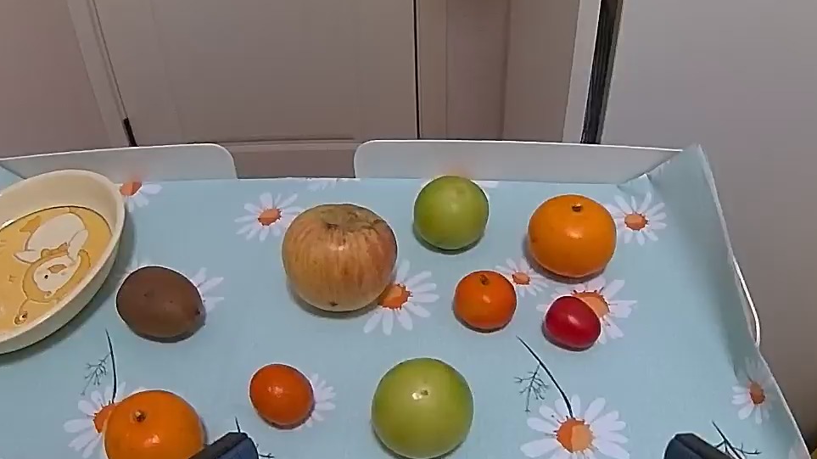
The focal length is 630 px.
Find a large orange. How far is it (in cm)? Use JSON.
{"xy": [573, 232], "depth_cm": 40.9}
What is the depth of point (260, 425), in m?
0.35
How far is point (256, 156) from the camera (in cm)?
152.2
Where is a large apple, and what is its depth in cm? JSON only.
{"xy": [422, 401], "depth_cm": 31.1}
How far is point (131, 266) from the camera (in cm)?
44.2
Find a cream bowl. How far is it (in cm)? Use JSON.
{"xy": [40, 260], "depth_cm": 43.6}
